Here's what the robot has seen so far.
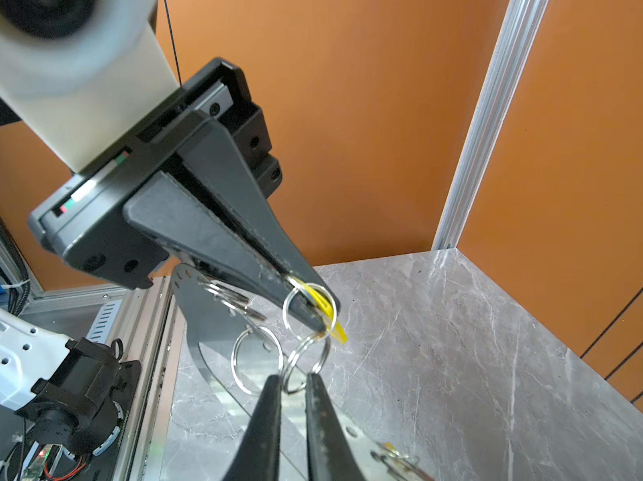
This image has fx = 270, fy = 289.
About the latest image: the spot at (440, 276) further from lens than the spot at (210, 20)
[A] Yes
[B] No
A
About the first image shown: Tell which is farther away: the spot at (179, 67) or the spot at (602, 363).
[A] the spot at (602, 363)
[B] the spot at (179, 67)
A
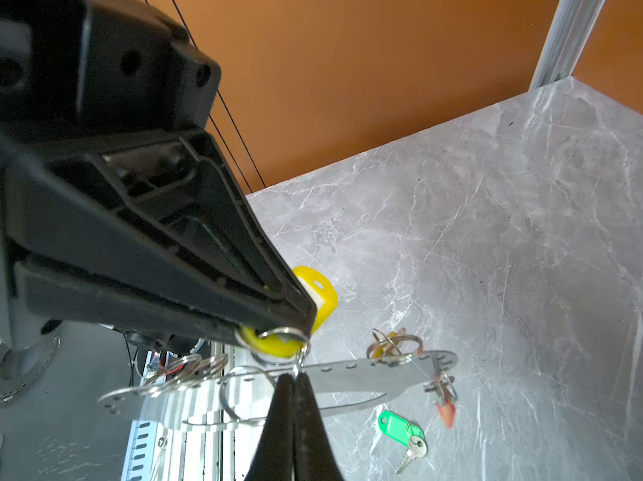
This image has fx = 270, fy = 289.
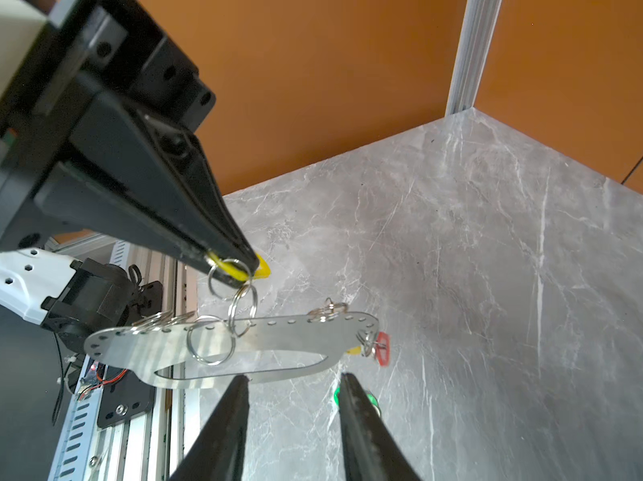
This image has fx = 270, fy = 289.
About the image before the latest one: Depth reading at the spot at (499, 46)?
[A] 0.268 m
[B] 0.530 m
B
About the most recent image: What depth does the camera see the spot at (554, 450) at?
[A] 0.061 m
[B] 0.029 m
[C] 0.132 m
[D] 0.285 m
D
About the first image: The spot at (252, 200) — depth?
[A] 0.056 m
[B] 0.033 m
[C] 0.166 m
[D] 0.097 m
D
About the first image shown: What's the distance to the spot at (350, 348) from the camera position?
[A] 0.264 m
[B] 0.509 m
B
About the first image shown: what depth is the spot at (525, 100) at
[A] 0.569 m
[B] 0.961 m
A
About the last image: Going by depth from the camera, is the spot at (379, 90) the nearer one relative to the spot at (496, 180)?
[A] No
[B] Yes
A
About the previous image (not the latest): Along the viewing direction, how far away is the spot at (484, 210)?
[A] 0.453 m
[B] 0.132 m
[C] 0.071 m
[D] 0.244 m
A
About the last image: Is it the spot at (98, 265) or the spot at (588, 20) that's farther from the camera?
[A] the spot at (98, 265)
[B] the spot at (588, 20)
B
